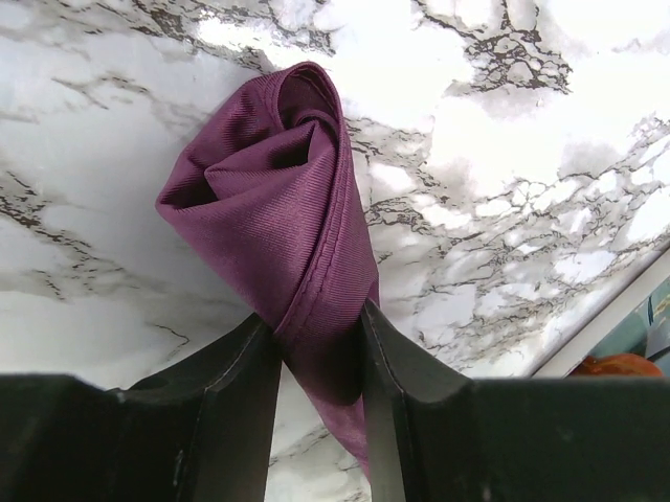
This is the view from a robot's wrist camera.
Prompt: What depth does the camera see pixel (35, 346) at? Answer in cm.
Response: The camera is 11.9 centimetres from pixel (35, 346).

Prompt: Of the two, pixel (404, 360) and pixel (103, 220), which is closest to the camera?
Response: I'd say pixel (404, 360).

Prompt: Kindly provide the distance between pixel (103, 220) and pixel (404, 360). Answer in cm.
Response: It's about 8.9 centimetres.

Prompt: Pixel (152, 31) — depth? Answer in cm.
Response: Roughly 9.8 centimetres.

